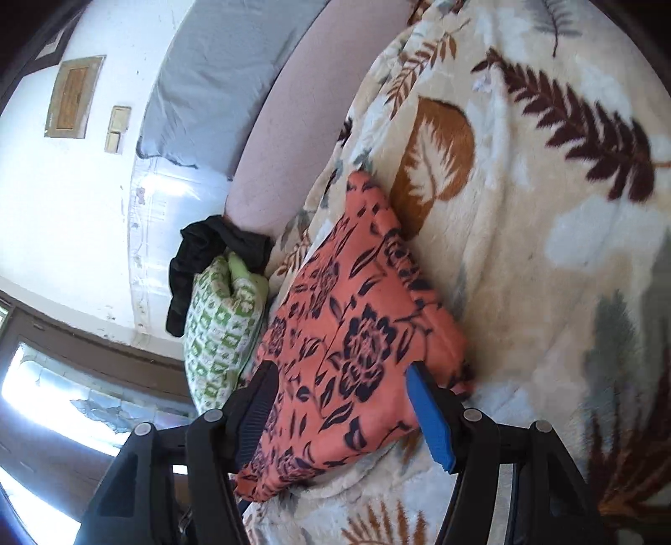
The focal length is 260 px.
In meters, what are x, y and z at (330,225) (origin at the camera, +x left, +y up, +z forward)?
(0.014, 0.098, 0.352)

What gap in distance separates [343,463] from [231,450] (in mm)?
141

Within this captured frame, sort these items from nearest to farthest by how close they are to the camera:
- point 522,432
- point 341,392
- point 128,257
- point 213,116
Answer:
1. point 522,432
2. point 341,392
3. point 213,116
4. point 128,257

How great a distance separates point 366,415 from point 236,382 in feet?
1.894

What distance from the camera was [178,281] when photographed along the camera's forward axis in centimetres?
63.2

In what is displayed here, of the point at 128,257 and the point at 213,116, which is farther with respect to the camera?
the point at 128,257

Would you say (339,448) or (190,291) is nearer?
(339,448)

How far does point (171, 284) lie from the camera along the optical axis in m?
0.638

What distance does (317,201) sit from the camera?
464 mm

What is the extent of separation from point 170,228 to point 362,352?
35.70 inches

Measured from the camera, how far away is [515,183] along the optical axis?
12.4cm

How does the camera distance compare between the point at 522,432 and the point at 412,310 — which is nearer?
the point at 522,432

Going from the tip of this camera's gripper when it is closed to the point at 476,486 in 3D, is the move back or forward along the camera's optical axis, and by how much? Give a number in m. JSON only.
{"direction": "back", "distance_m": 0.084}

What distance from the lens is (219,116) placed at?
457 mm

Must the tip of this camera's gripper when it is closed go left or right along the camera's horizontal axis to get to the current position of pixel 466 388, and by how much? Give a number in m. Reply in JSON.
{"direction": "right", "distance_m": 0.065}

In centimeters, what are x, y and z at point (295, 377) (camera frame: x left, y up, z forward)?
(4.9, -8.9, 26.7)

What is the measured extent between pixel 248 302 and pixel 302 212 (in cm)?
21.2

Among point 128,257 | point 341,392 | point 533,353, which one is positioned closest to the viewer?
point 533,353

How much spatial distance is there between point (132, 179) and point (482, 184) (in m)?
0.978

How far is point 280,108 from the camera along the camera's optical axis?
0.400 m

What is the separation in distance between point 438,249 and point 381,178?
14.0 cm

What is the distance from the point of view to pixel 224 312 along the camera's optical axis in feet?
1.635

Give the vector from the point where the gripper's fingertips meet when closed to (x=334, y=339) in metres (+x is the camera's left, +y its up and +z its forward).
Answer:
(0.006, -0.001, 0.090)

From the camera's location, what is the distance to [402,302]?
157 millimetres

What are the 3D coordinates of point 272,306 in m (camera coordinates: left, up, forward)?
(0.149, -0.024, 0.556)

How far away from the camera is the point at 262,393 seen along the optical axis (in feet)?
0.307

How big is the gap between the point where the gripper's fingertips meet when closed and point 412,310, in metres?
0.053
